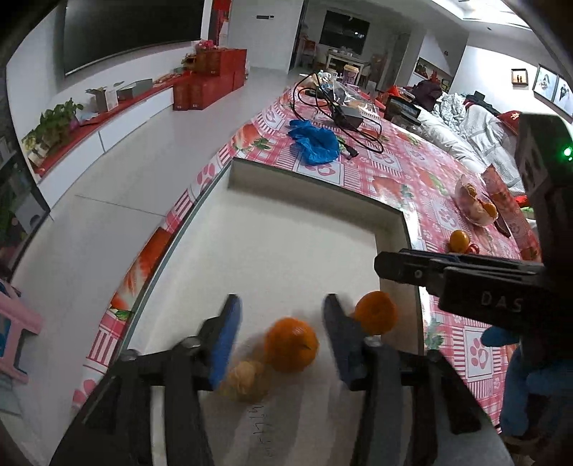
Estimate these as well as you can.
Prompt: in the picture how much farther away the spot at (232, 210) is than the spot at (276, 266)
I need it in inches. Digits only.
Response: 1.2

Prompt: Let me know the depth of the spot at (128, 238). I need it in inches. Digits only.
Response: 31.4

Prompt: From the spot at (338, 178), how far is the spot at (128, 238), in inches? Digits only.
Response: 35.4

